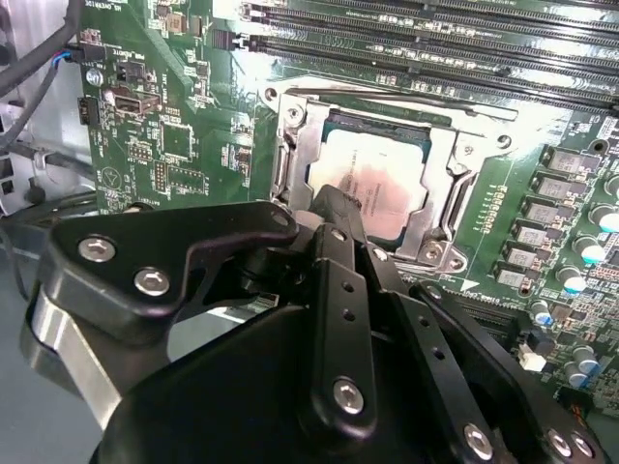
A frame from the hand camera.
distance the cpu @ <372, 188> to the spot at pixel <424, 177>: 2.1cm
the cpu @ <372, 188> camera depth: 16.1cm
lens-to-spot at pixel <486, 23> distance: 13.0cm
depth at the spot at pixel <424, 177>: 15.4cm
